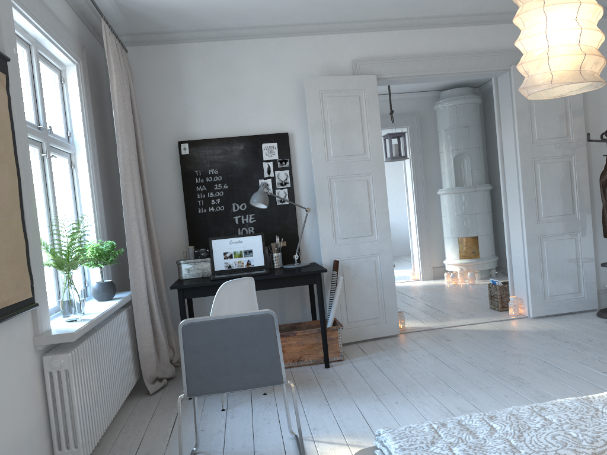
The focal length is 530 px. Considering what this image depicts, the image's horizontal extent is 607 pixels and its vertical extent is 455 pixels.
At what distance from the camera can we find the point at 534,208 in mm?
4856

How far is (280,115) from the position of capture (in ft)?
15.2

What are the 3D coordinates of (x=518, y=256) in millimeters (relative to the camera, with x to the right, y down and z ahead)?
(2064, 189, 5035)

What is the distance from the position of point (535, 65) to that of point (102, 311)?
250cm

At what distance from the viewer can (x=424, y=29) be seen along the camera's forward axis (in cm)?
476

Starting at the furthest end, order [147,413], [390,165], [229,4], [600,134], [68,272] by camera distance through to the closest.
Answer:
[390,165] → [600,134] → [229,4] → [147,413] → [68,272]

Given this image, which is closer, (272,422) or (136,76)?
(272,422)

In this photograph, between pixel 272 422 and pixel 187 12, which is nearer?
pixel 272 422

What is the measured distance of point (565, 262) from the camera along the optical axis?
16.1 feet

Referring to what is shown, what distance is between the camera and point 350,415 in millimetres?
3046

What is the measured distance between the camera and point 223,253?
4234 millimetres

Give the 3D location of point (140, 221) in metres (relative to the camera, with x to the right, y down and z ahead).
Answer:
(-1.19, -0.11, 3.82)

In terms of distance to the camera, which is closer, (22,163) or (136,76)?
(22,163)

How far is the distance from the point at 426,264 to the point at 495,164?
5.90 feet

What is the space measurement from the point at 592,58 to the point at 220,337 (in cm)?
187

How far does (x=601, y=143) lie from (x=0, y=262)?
5.09 metres

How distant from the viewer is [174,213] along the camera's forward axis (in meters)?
4.56

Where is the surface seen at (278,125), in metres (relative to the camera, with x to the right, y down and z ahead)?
(-0.22, -0.98, 4.63)

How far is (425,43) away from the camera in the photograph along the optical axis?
4.77 metres

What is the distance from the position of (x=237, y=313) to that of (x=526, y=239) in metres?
3.51

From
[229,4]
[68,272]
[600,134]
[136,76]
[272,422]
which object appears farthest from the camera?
[600,134]

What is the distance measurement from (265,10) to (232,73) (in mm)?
634

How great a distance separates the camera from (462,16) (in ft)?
15.4
